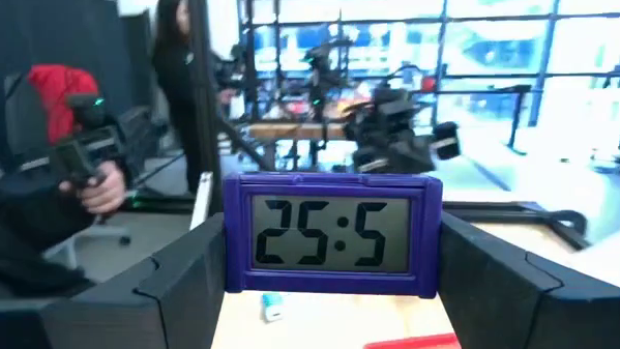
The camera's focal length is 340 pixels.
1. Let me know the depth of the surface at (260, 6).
3.45 m
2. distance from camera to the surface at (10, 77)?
1.95 m
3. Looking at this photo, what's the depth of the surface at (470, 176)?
3.14 m
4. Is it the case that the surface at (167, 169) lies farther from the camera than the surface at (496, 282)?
yes
